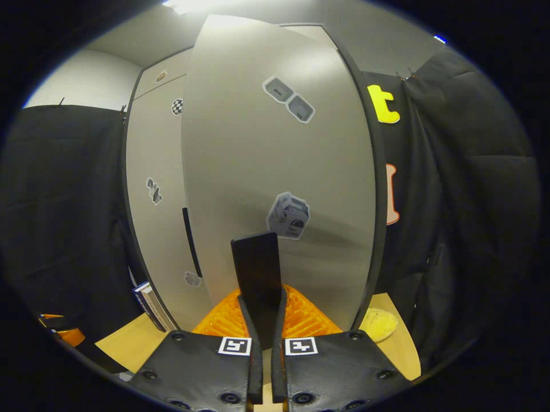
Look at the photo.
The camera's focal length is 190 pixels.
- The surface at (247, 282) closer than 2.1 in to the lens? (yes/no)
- no
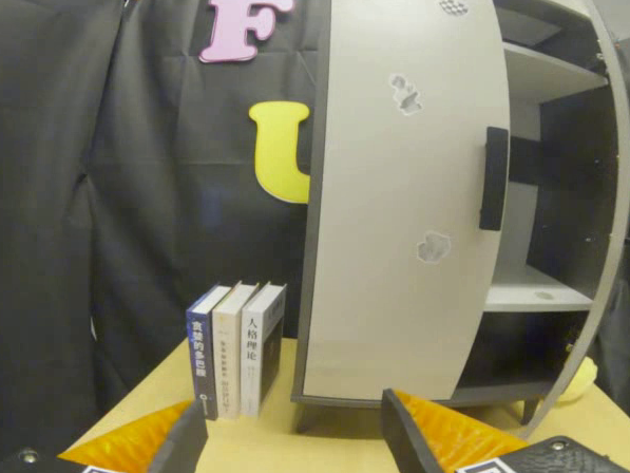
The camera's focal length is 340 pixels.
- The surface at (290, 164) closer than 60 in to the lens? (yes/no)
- yes
